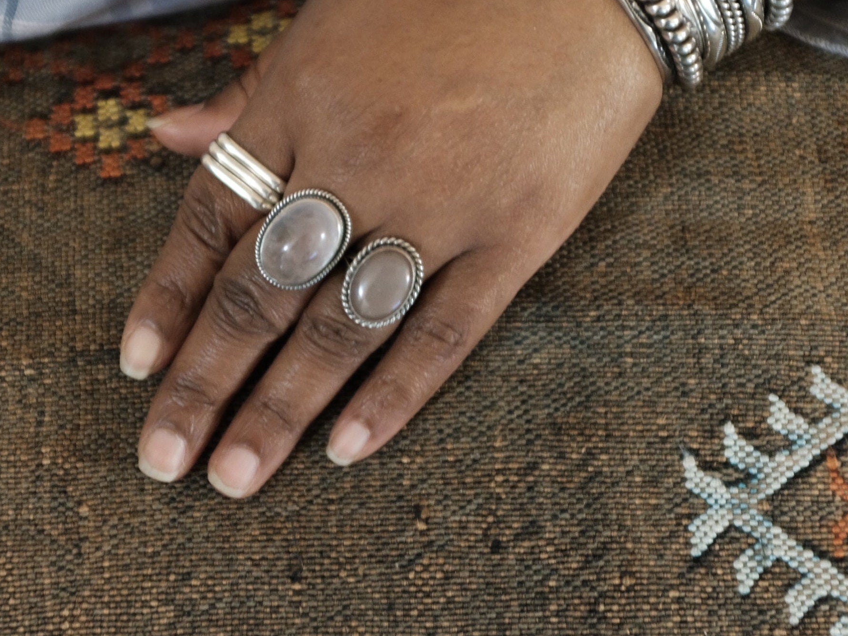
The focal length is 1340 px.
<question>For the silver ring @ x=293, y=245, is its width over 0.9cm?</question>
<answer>yes</answer>
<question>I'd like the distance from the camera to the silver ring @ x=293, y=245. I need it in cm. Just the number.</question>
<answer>30.5</answer>
